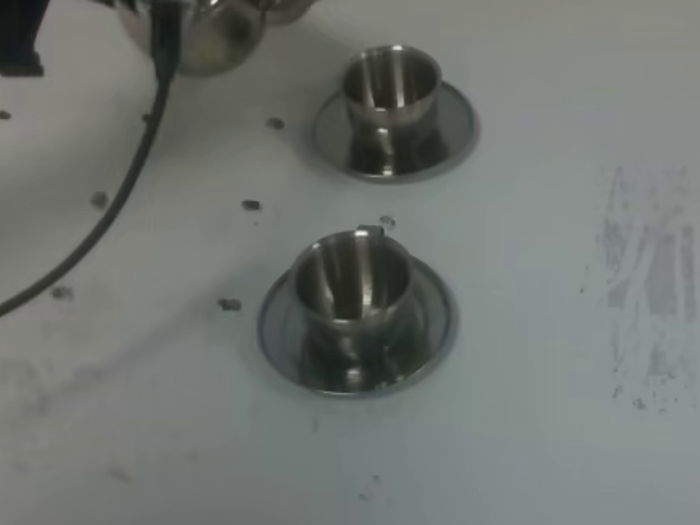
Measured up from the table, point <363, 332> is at 34 mm.
